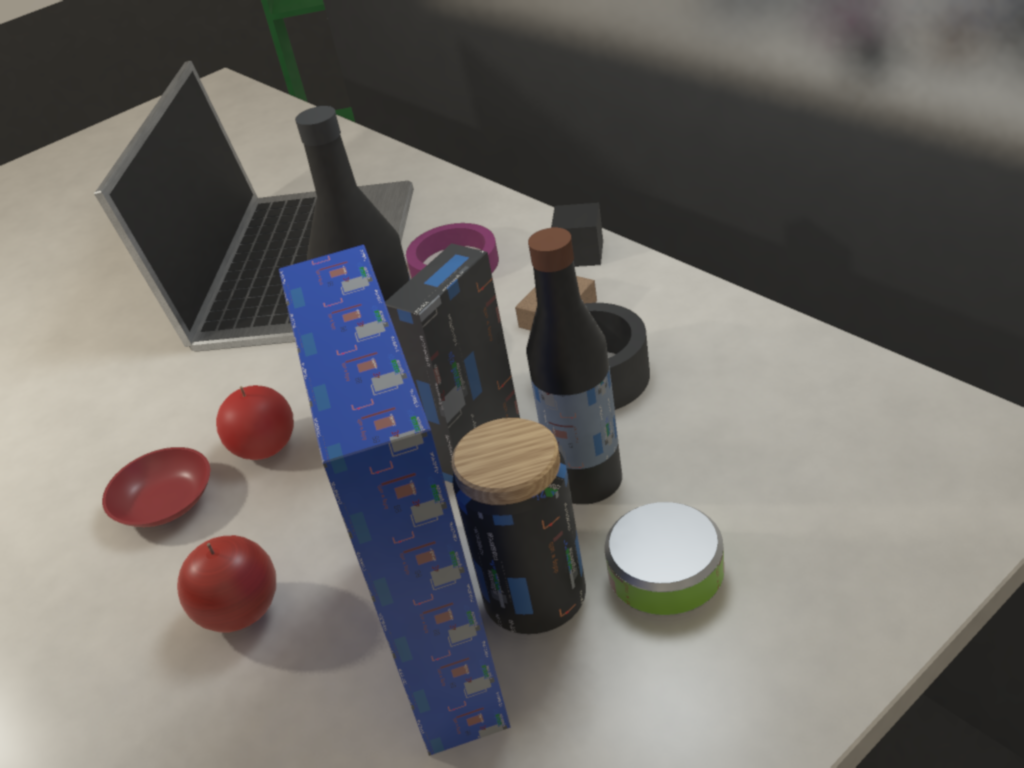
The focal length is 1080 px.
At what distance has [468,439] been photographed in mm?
719

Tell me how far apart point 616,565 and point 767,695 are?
133mm

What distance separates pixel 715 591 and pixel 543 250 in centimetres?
27.1

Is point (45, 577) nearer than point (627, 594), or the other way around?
point (627, 594)

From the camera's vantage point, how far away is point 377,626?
79.8 cm

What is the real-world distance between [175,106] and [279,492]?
0.492m

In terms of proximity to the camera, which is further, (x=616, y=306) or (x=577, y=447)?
(x=616, y=306)

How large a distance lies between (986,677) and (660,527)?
86.2cm

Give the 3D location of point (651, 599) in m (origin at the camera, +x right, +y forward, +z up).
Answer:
(0.097, 0.752, -0.151)

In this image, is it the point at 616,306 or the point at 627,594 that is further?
the point at 616,306

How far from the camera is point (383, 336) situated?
2.022 ft

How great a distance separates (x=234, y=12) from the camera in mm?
4358

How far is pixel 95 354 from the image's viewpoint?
114.1cm

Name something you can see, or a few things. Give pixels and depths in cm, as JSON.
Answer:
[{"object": "can", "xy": [665, 558], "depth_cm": 76.0}, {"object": "laptop", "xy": [213, 224], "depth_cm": 120.6}]

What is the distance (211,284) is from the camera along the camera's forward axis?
1.175 metres

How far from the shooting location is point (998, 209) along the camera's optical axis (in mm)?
1038

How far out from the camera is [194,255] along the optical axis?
1.149 meters

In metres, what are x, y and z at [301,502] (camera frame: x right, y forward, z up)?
(-0.179, 0.914, -0.101)
